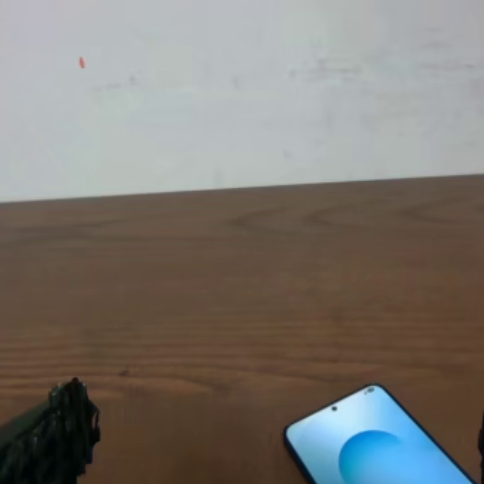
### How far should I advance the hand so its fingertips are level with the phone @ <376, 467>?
106 millimeters in the pointing direction.

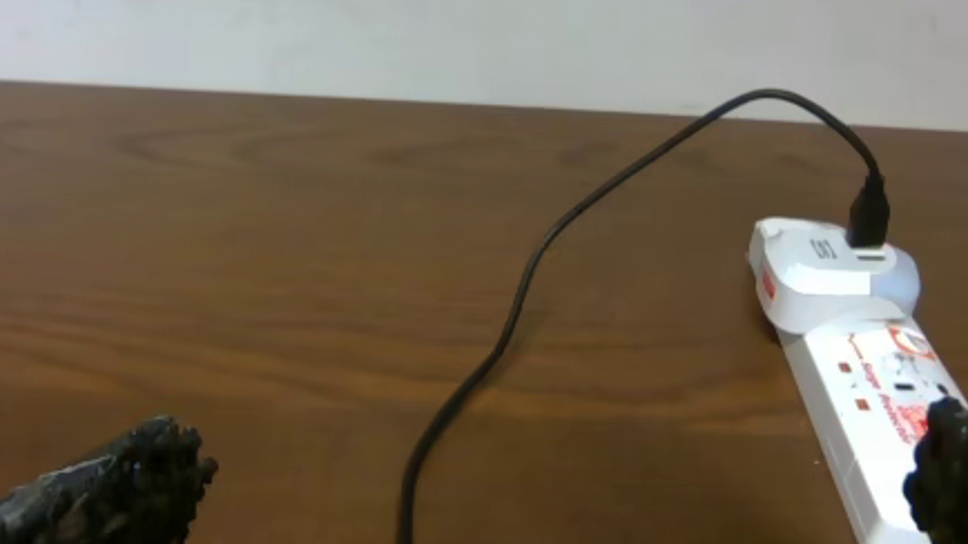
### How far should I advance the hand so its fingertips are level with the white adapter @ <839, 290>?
217 millimeters in the pointing direction.

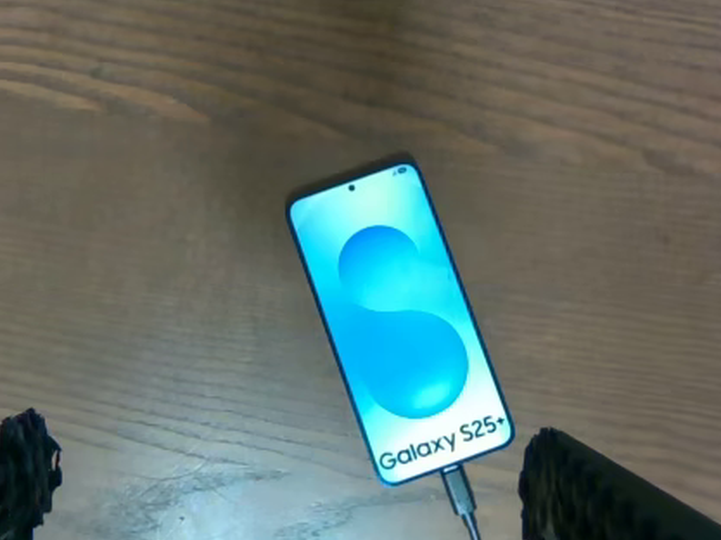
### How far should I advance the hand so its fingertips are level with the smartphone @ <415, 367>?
164 millimeters in the pointing direction.

